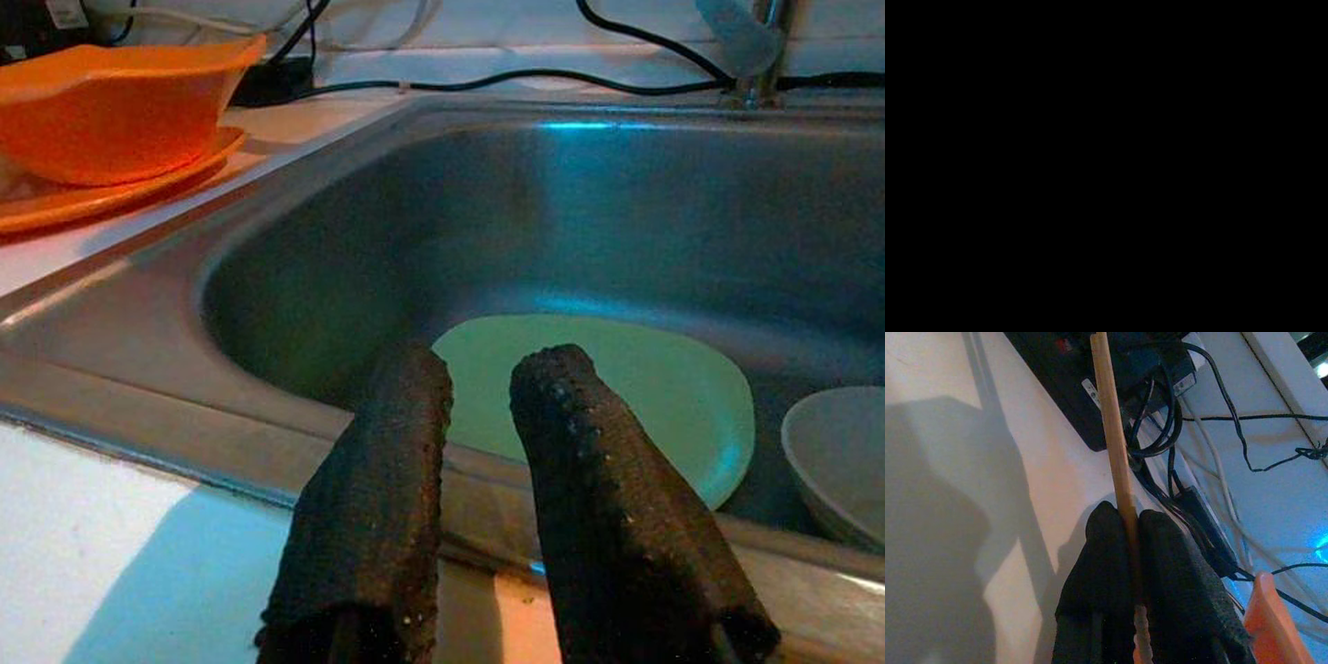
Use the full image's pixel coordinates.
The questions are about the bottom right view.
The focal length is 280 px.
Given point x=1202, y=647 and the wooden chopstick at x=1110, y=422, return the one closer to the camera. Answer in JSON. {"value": "point x=1202, y=647"}
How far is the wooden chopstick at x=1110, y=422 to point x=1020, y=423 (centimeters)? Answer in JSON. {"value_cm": 7.0}
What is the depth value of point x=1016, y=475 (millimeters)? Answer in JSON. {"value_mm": 125}
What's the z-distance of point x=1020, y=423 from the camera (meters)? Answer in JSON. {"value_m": 0.148}
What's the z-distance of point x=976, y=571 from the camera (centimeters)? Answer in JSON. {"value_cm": 8.6}
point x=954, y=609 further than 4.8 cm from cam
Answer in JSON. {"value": true}
